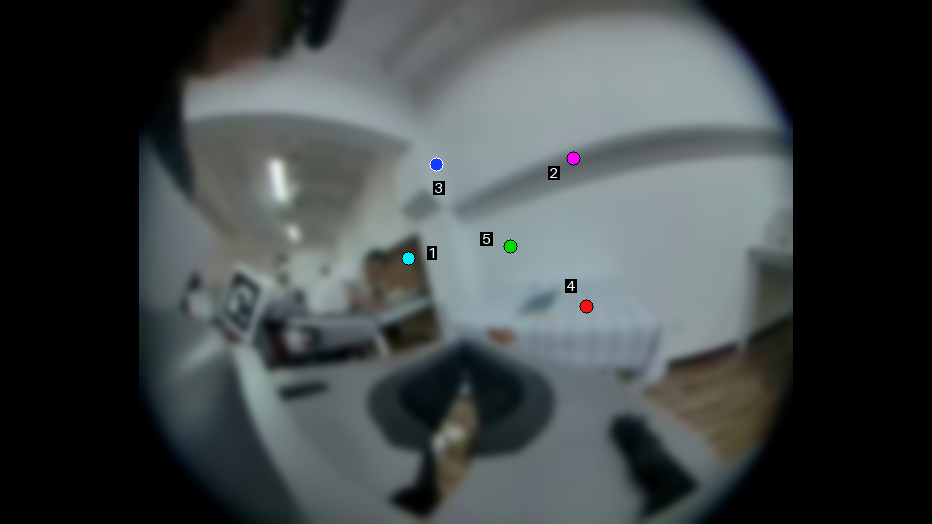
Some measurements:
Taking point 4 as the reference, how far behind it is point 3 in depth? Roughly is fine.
69cm.
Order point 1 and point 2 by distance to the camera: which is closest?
Point 2.
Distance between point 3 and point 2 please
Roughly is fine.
103cm.
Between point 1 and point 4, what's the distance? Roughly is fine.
185cm.
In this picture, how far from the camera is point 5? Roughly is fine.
108cm.
